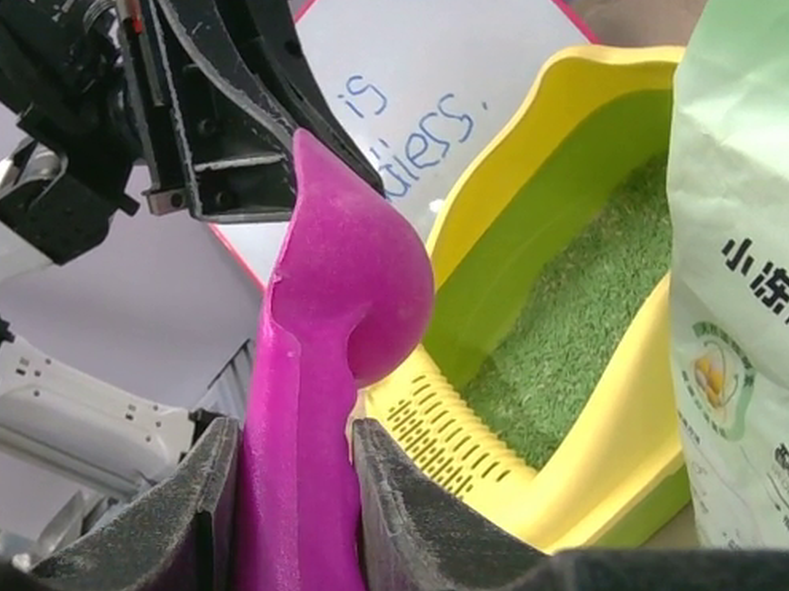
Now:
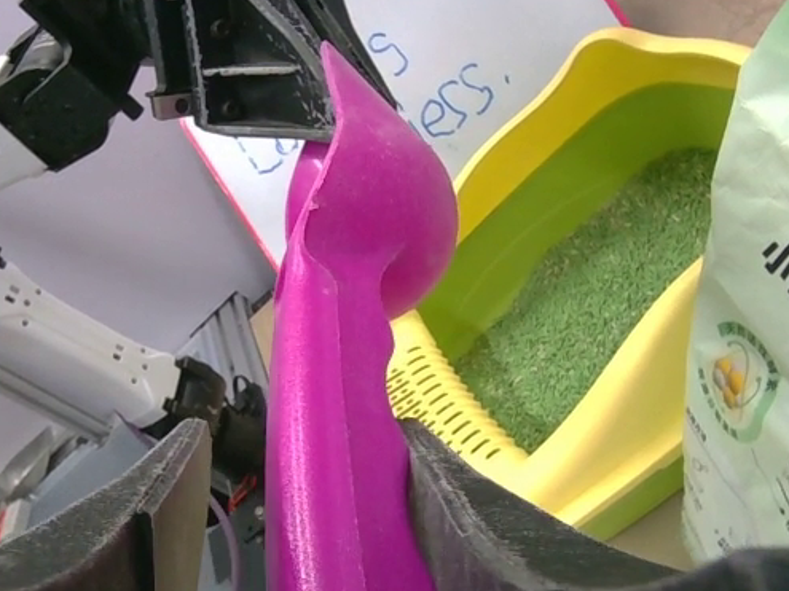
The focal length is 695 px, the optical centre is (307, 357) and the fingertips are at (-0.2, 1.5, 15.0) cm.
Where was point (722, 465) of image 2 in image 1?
[718, 466]
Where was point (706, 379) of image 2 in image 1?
[690, 381]
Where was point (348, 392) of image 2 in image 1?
[304, 436]
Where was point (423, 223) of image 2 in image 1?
[388, 280]
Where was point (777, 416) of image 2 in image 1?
[757, 411]
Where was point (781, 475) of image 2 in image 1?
[770, 470]
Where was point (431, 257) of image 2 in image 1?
[403, 309]
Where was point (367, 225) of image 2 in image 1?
[331, 289]
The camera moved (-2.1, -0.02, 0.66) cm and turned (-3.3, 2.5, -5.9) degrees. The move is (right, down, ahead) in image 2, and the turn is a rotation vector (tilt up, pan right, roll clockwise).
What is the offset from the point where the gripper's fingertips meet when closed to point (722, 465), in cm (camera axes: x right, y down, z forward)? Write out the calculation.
In image 1: (718, 466)
Lens distortion: small
Without the rotation = (718, 466) rotated by (3.3, -2.5, 5.9) degrees = (664, 462)
Parallax in x = 664 − 722 = -58 px
Pixels from centre = 664 − 307 = 357 px
Depth = (focal length × move right − pixels from centre × move ahead) ÷ parallax = (695 × (-2.1) − 357 × 0.66) ÷ (-58) = (-1459.5 − 235.62) ÷ (-58) = -1695.12 ÷ (-58) = 29.2 cm
Right of the camera ≈ 17.6 cm
Down from the camera ≈ 4.6 cm
From the fingertips = (right, down, depth) − fingertips = (17.6, 4.6, 29.2) − (-0.2, 1.5, 15.0) = (17.8, 3.1, 14.2) cm
Between the fingers? no
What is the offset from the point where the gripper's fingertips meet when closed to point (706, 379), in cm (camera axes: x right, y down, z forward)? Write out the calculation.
In image 1: (690, 381)
Lens distortion: small
Without the rotation = (690, 381) rotated by (3.3, -2.5, 5.9) degrees = (648, 378)
Parallax in x = 648 − 706 = -58 px
Pixels from centre = 648 − 307 = 341 px
Depth = (focal length × move right − pixels from centre × move ahead) ÷ parallax = (695 × (-2.1) − 341 × 0.66) ÷ (-58) = (-1459.5 − 225.06) ÷ (-58) = -1684.56 ÷ (-58) = 29.0 cm
Right of the camera ≈ 16.8 cm
Down from the camera ≈ 1.0 cm
From the fingertips = (right, down, depth) − fingertips = (16.8, 1.0, 29.0) − (-0.2, 1.5, 15.0) = (17.0, -0.5, 14.0) cm
Between the fingers? no
